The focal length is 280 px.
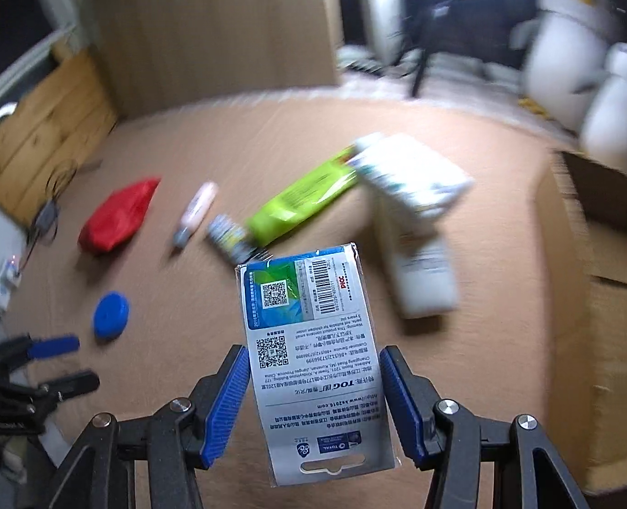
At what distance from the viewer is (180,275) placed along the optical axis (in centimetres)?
24.6

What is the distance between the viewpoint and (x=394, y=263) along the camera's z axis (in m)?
0.187

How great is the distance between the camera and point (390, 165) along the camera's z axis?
18.1 cm

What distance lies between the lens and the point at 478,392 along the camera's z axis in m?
0.146

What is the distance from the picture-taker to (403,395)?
77mm

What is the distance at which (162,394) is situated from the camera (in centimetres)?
18.6

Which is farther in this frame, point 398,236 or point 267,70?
point 267,70

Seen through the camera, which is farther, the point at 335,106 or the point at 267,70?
the point at 267,70

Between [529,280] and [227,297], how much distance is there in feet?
0.814

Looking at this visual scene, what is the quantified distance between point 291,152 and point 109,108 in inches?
25.20

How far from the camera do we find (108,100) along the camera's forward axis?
0.521 m

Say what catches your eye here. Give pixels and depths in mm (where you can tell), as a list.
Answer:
- tan cloth (358, 487): 130 mm
- open cardboard box (609, 327)
- wooden board (47, 140)

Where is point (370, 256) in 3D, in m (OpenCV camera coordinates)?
(0.044, 0.001, 0.216)

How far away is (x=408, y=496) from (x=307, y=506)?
65mm

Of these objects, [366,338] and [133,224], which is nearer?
[366,338]

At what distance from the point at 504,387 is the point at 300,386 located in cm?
14.5

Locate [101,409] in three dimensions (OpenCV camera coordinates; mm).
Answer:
(-206, 144, 184)

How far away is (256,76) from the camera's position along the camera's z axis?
0.404m
